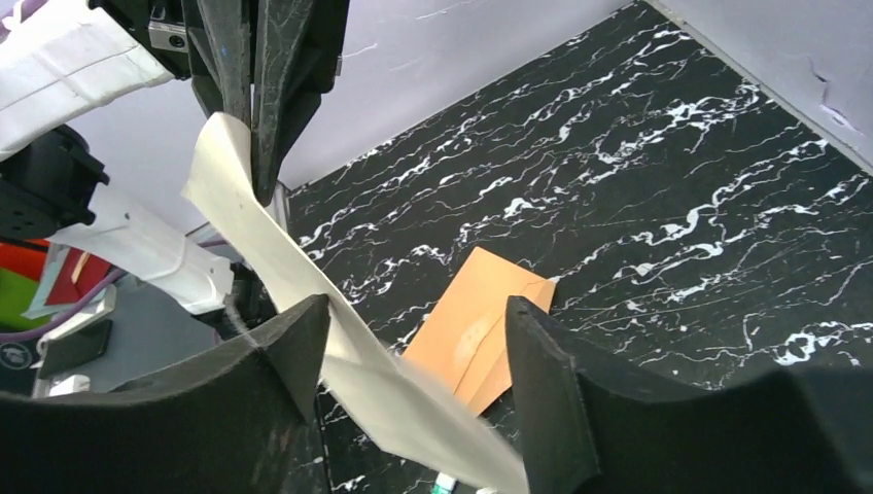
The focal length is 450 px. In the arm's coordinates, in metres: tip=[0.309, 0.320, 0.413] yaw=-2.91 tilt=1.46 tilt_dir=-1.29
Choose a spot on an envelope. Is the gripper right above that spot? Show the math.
Envelope: at (456, 349)
Spot straight below the gripper: (563, 461)
Gap right in the picture ≈ -0.110 m
Gap up in the picture ≈ 0.135 m
Picture right, in the arm's axes = (cos(yaw), sin(yaw)) = (cos(-2.91), sin(-2.91)) = (-0.973, -0.230)
Picture up, in the arm's axes = (-sin(yaw), cos(yaw)) = (0.230, -0.973)
Move = gap right · picture right + gap up · picture up = -0.110 · (-0.973, -0.230) + 0.135 · (0.230, -0.973) = (0.138, -0.106) m
New position = tip + move = (0.309, 0.320) + (0.138, -0.106) = (0.447, 0.214) m
Distance to move = √(0.138² + (-0.106)²) = 0.174 m
Lined up (within 0.02 m)? 0.174 ≥ 0.02, so no
